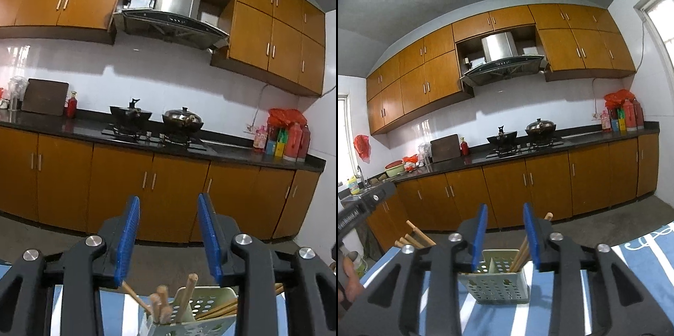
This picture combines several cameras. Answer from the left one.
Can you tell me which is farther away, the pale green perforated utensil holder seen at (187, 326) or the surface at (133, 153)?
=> the surface at (133, 153)
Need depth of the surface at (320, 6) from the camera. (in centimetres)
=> 137.3 centimetres
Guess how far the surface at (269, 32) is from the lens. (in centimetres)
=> 141.3 centimetres
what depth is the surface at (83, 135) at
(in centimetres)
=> 124.9 centimetres
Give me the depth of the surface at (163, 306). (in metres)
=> 0.150 metres
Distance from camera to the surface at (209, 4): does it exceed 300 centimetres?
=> nope
